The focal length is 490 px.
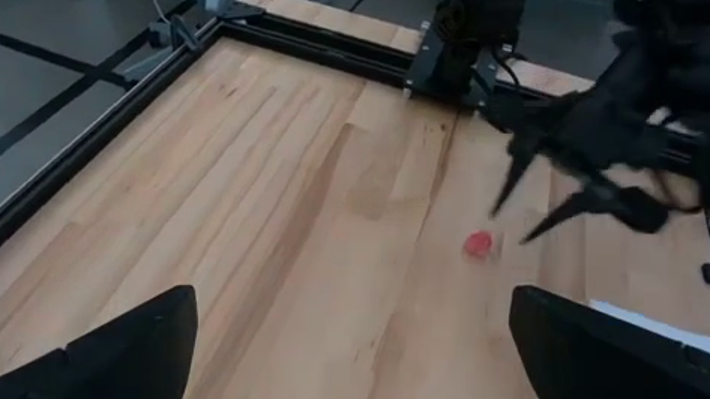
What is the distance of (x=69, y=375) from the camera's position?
61mm

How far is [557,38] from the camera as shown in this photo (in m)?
2.789

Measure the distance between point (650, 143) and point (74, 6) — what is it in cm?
278.3

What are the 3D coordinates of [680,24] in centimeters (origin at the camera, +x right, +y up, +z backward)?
(25.4, 13.6, -41.1)

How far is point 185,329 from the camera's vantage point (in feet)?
0.307

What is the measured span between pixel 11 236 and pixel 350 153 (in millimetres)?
396

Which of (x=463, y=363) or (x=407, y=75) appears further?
(x=407, y=75)

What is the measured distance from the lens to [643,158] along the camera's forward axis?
0.417 m

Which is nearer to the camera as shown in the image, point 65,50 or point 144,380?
point 144,380

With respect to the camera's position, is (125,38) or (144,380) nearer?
(144,380)

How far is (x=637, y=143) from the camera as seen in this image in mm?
414

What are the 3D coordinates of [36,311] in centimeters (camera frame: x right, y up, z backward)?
(-28.9, -10.1, -40.9)

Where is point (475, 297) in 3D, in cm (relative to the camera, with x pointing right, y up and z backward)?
(12.3, -10.3, -51.2)

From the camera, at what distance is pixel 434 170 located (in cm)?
64.3

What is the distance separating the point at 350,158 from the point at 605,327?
21.76 inches

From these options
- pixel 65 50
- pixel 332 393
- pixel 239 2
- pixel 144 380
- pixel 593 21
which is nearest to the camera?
pixel 144 380

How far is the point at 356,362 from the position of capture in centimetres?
43.7

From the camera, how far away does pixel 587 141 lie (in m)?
0.425

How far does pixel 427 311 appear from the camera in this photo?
49.0 centimetres

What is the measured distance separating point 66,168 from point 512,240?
513 millimetres

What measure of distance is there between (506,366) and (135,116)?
525 mm

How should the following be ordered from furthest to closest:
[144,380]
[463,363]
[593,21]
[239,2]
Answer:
[593,21]
[239,2]
[463,363]
[144,380]

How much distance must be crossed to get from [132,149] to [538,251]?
1.623ft
